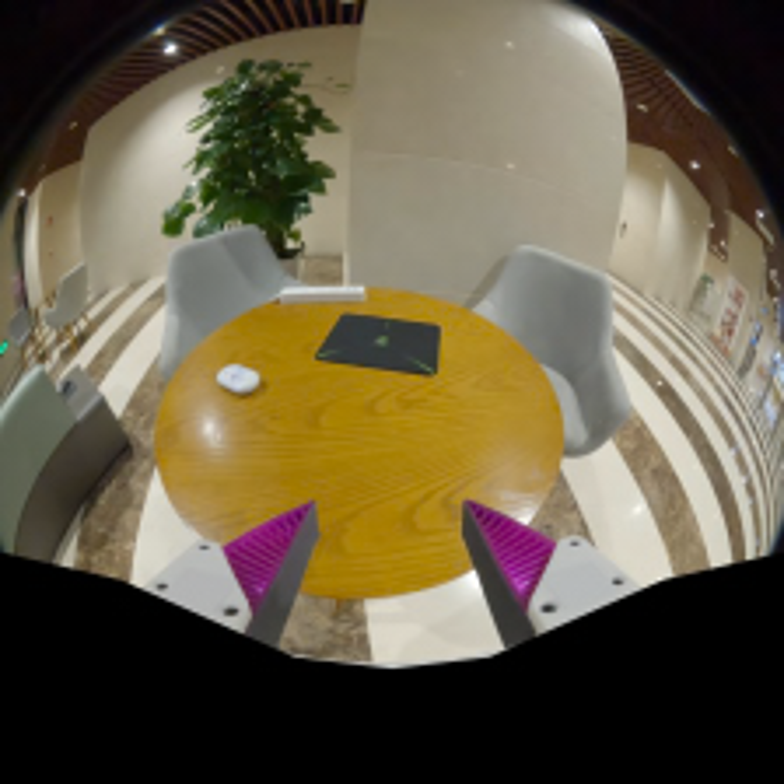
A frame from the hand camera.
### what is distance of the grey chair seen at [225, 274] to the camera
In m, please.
around 1.148 meters

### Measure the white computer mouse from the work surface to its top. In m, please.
around 0.024 meters

